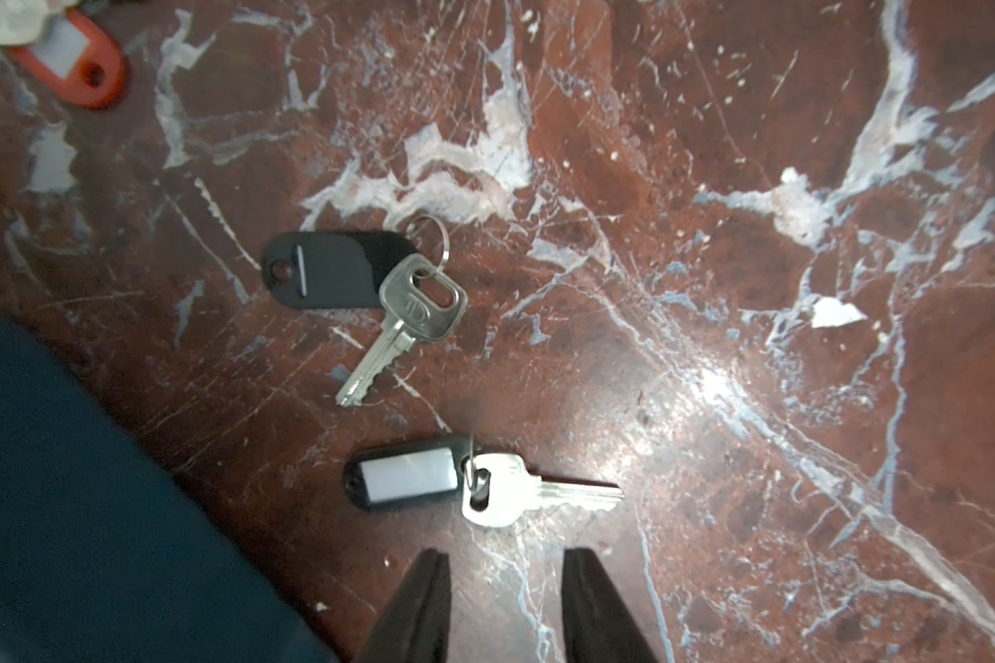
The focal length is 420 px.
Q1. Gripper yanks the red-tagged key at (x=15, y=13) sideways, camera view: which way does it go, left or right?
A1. right

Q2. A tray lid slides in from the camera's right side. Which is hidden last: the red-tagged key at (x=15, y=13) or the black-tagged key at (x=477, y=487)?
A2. the red-tagged key

